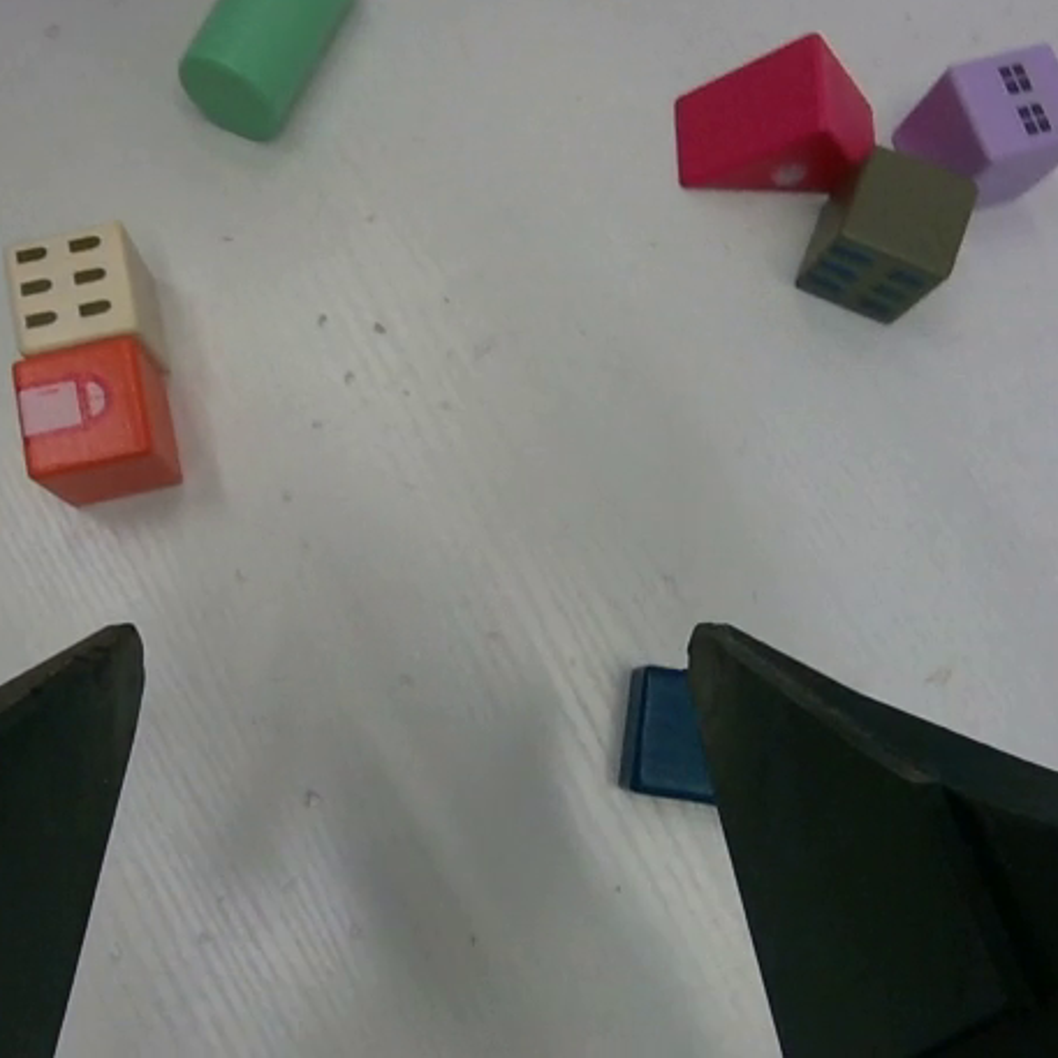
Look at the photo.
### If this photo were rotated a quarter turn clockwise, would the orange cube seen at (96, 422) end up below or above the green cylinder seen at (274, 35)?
above

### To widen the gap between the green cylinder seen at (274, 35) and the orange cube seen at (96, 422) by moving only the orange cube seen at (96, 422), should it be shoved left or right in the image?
left

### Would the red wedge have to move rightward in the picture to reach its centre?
no

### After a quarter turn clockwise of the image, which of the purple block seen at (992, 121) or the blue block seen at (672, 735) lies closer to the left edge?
the blue block

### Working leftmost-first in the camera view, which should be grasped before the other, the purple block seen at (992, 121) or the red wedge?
the red wedge

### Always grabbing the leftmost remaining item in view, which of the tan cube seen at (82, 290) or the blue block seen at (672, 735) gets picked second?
the blue block

